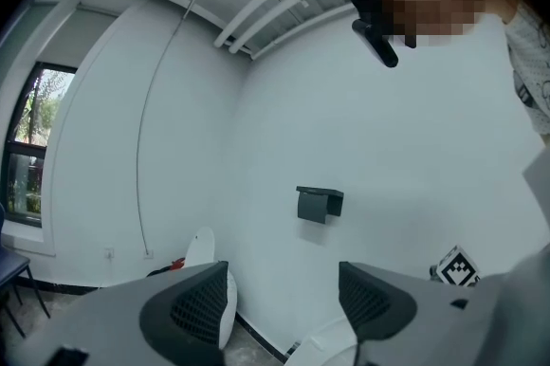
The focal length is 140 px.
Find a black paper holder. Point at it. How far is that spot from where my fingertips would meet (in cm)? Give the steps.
Where the fingertips would meet: pixel (294, 261), depth ~ 11.0 cm
Black paper holder: pixel (319, 203), depth ~ 52.9 cm
Ahead = object depth - fingertip depth = 52.9 - 11.0 = 41.9 cm
Right of the fingertips ~ 12.2 cm
Down from the fingertips ~ -2.4 cm
Total distance = sqrt(ahead**2 + right**2 + down**2) = sqrt(41.9**2 + 12.2**2 + (-2.4)**2) = 43.7 cm
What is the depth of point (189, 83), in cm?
96.0
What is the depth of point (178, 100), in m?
0.93
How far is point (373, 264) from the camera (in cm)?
45.6
